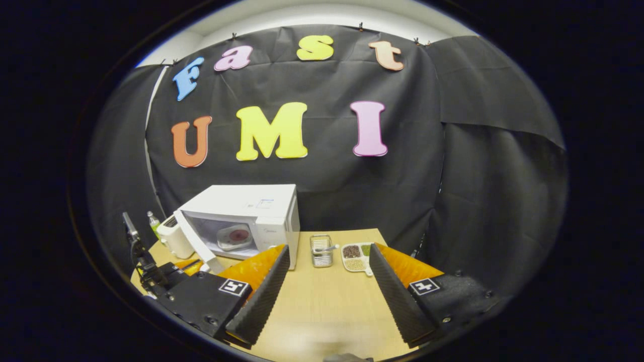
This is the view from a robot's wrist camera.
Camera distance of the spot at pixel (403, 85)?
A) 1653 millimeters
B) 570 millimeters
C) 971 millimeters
B

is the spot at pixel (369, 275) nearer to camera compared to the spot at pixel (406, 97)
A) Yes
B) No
A

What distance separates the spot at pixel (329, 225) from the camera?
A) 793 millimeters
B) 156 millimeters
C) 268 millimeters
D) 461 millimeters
A

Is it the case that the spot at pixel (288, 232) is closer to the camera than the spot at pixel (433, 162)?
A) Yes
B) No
A

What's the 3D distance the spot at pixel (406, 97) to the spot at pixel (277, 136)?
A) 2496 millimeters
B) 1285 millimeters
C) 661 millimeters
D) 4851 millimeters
C

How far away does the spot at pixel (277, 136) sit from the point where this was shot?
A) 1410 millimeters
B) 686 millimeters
B

